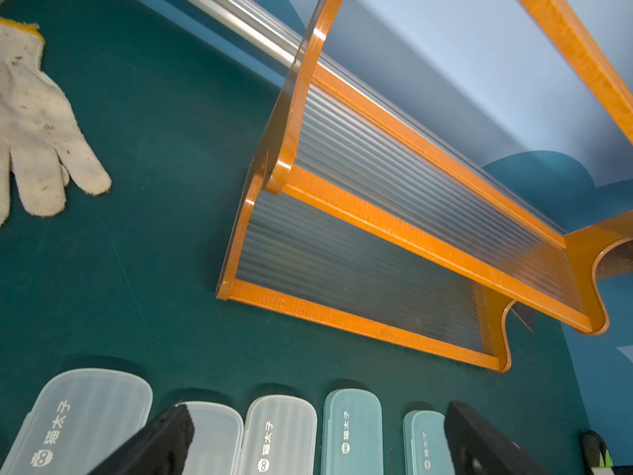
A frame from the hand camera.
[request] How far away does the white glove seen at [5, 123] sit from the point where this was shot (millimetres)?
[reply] 243 mm
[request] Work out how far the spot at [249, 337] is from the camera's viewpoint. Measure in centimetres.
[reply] 28 cm
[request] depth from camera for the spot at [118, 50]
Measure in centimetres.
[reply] 34 cm
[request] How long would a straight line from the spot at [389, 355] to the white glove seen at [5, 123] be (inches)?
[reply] 18 in
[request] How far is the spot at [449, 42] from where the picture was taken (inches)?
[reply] 16 in
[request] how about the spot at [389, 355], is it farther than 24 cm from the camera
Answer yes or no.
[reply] yes
